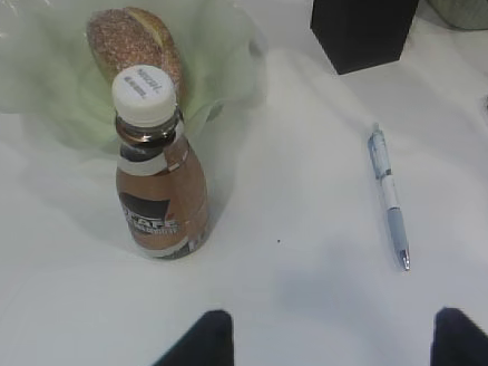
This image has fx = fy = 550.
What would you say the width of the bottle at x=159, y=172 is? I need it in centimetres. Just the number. 4.8
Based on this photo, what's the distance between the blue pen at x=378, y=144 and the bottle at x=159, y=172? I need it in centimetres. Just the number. 22.2
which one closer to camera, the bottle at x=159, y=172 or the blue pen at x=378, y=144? bottle
